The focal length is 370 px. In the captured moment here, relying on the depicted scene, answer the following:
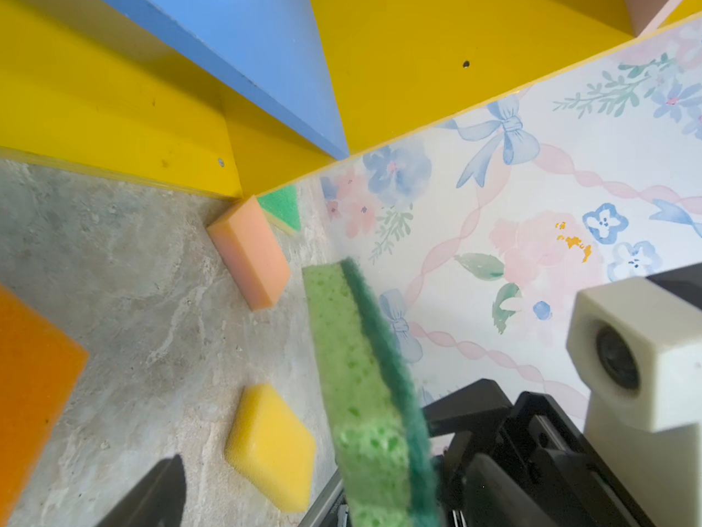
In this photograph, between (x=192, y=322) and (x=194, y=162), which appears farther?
(x=194, y=162)

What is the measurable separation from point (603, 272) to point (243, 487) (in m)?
0.640

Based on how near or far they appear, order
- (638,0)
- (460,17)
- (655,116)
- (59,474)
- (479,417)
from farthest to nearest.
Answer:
(655,116), (460,17), (638,0), (59,474), (479,417)

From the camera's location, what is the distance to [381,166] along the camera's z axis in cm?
79.4

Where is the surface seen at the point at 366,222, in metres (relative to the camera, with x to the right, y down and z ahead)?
(0.029, -0.081, 0.797)

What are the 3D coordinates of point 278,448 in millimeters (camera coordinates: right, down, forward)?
(-69, 161, 341)

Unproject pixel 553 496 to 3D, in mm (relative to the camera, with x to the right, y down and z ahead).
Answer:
(75, 81, 143)

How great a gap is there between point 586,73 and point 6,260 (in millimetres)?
835

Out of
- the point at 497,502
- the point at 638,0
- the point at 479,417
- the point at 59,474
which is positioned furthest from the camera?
the point at 638,0

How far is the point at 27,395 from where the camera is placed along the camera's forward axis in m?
0.165

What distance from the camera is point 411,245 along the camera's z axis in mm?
766

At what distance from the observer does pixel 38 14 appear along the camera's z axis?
22.8 cm

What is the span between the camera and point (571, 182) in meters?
0.679

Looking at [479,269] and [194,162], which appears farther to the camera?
[479,269]

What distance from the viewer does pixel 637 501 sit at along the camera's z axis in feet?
0.450

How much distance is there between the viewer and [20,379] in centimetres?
16.4

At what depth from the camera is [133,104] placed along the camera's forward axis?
0.291m

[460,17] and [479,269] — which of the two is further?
[479,269]

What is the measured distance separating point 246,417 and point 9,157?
0.817 feet

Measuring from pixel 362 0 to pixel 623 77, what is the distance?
53.5 centimetres

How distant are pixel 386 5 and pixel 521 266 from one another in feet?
1.614

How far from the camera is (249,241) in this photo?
1.239 feet

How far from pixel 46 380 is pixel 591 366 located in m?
0.237
